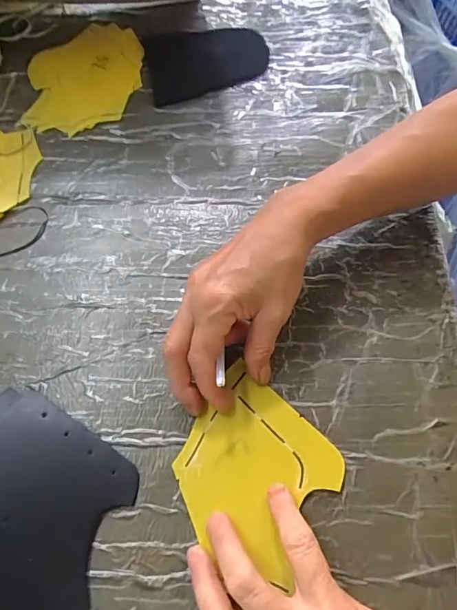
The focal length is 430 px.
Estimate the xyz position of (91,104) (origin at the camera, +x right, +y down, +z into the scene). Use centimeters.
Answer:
(-13.4, -19.6, 41.8)

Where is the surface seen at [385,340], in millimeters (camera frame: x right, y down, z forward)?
(116, 26, 317)

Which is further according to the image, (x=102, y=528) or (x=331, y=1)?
(x=331, y=1)

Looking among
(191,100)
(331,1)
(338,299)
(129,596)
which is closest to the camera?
(129,596)

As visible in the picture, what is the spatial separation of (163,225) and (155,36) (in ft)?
0.771

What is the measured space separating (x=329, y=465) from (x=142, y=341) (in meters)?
0.159

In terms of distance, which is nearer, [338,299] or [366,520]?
[366,520]

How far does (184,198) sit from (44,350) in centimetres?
17.1

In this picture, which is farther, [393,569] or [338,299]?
[338,299]

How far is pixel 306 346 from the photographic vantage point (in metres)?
0.319

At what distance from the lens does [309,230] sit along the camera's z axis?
0.278 metres

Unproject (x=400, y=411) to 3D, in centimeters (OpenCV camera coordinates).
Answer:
(11.9, 7.4, 29.6)

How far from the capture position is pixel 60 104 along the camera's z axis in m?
0.423

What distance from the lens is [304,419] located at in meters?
0.295

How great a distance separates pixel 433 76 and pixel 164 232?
2.222 ft

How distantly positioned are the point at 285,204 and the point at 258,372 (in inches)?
4.54

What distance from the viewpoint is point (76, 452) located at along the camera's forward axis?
28.7 centimetres

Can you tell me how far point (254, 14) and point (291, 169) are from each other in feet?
0.689

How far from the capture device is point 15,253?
0.358 m

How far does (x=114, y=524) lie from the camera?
0.275 metres

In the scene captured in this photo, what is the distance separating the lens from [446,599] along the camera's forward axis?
252 mm

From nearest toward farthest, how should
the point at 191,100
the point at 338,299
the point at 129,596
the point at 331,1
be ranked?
the point at 129,596, the point at 338,299, the point at 191,100, the point at 331,1

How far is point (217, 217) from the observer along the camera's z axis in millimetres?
368
